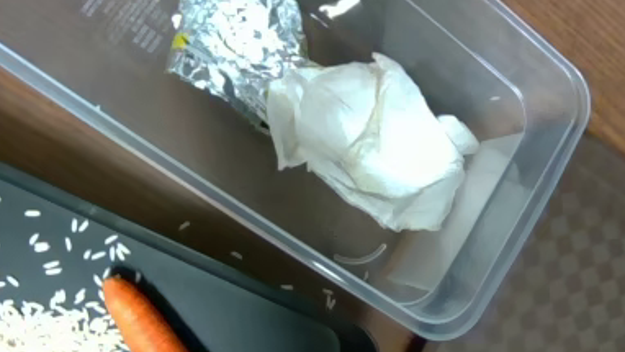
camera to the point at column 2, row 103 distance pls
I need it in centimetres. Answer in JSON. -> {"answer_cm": 27.0}
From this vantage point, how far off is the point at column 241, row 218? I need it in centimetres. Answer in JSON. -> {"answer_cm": 20.1}
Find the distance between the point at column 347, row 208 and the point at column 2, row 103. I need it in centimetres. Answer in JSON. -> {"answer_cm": 18.0}
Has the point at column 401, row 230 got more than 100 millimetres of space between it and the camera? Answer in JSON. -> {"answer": true}
